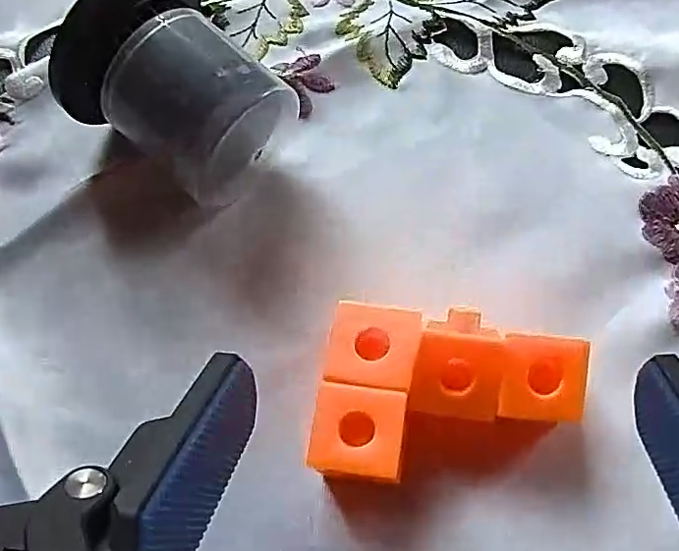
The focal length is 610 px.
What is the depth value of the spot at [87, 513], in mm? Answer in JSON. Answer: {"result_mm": 75}
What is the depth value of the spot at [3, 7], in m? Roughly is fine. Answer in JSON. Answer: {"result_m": 0.23}
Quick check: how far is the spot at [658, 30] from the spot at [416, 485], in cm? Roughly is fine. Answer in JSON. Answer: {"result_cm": 20}
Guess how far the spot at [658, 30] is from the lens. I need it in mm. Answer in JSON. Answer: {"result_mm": 209}
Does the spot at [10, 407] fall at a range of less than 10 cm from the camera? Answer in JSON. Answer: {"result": false}
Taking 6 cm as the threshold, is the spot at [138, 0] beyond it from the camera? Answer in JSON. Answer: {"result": true}
